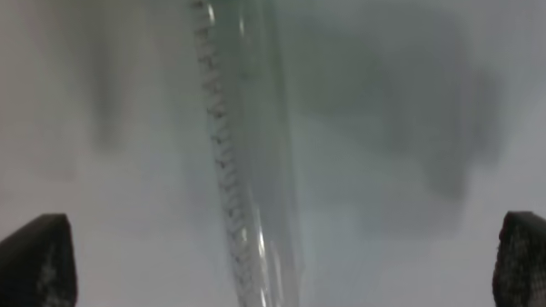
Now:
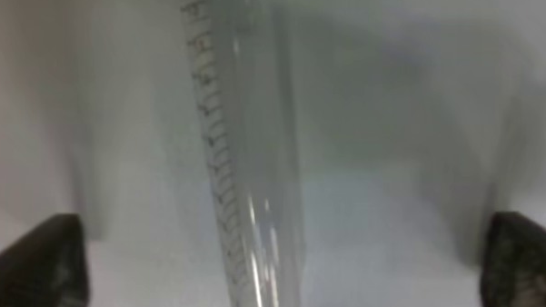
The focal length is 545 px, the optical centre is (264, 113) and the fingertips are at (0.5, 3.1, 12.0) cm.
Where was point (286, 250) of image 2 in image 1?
[286, 260]
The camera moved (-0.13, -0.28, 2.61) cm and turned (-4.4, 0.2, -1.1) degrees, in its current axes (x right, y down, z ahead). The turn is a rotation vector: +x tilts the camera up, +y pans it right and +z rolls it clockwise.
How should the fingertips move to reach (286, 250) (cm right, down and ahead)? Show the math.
Match in image 1: (286, 260)
Lens distortion: small
Corrected for the turn = (286, 260) rotated by (4.4, -0.2, 1.1) degrees = (281, 216)
Shift in y = 216 - 250 = -34 px
Pixels from centre = 216 - 113 = 103 px
Depth = (focal length * move down - pixels from centre * move ahead) / shift = (545 * (-0.28) - 103 * 2.61) / (-34) = (-152.6 - 268.83) / (-34) = -421.43 / (-34) = 12.4 cm
Right of the camera = (x - centre x) * depth / focal length = (286 - 264) * 12.4 / 545 = 0.5 cm
Down from the camera = (y - centre y) * depth / focal length = (250 - 113) * 12.4 / 545 = 3.1 cm
From the fingertips = (right, down, depth) - fingertips = (0.5, 3.1, 12.4) - (0.5, 3.1, 12.0) = (0.0, 0.0, 0.4) cm
Between the fingers? yes
